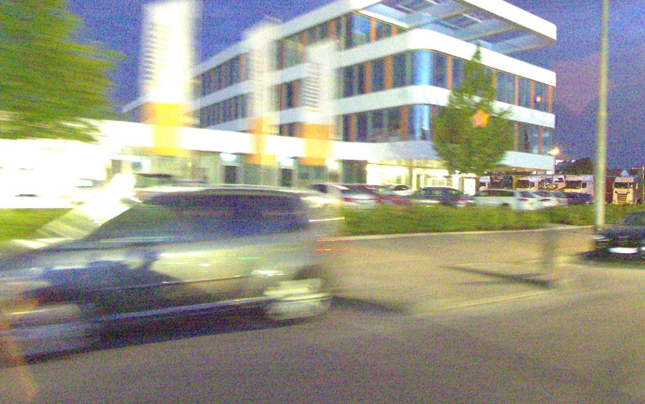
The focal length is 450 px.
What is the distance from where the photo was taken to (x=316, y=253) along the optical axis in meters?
5.67

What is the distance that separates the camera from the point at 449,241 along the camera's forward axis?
49.0ft

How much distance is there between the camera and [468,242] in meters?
14.8

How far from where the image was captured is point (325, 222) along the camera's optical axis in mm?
5874

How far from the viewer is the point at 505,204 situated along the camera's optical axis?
84.4 feet

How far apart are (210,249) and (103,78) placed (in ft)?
32.9

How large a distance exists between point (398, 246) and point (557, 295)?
5.78 metres

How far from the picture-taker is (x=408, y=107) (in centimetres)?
3054

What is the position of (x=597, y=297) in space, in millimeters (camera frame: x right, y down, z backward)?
(4574, 1516, -7799)

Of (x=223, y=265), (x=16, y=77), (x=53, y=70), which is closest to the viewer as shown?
(x=223, y=265)

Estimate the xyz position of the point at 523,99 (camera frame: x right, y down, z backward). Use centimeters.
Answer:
(1632, -802, -3738)

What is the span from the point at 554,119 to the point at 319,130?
32.5 metres

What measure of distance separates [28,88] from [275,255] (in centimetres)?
945

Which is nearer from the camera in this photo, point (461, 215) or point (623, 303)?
point (623, 303)

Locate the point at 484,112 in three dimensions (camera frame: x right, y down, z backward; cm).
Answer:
(837, -445, -2369)

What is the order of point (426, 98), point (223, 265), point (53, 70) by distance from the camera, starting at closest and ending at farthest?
point (223, 265)
point (53, 70)
point (426, 98)

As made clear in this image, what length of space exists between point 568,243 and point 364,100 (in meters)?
19.5

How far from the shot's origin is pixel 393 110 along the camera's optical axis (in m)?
31.5

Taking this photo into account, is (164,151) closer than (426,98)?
Yes

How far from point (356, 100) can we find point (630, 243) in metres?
24.4

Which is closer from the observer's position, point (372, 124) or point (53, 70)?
point (53, 70)

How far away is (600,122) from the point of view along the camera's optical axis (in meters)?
19.3

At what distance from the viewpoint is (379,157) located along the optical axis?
31.7 m
